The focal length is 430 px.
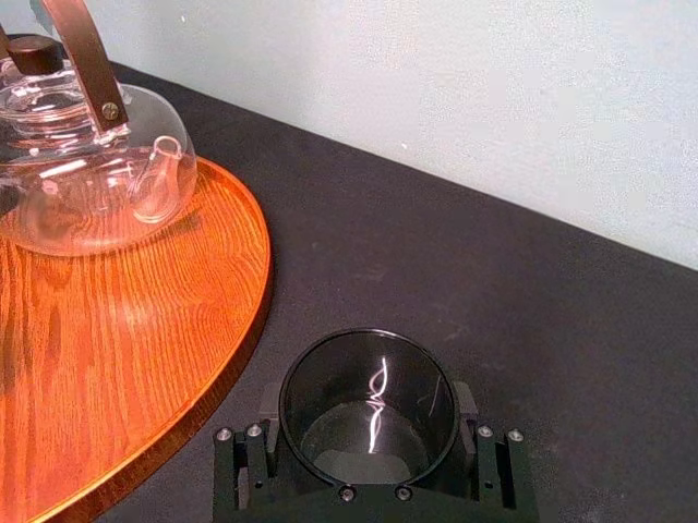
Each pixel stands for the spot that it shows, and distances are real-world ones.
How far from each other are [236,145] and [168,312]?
0.707 feet

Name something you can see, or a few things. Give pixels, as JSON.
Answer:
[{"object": "glass", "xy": [369, 405]}]

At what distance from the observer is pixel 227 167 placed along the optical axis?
38.6cm

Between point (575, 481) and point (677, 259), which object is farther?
point (677, 259)

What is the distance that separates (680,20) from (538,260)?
154 mm

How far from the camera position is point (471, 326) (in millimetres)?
255

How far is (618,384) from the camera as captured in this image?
8.91 inches

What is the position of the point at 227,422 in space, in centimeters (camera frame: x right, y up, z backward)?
(-6.1, -7.6, -21.1)

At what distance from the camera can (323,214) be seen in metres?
0.335

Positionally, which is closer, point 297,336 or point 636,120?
point 297,336

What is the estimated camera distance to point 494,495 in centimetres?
13.8

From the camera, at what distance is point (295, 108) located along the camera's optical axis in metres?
0.442

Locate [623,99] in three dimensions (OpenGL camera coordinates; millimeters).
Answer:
(172, 107, -269)

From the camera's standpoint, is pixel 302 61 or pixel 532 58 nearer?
pixel 532 58

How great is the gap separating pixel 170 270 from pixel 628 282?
0.992 ft

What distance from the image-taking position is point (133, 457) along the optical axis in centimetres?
17.7

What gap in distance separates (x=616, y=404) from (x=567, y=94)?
0.653 ft

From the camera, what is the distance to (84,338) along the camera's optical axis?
242mm
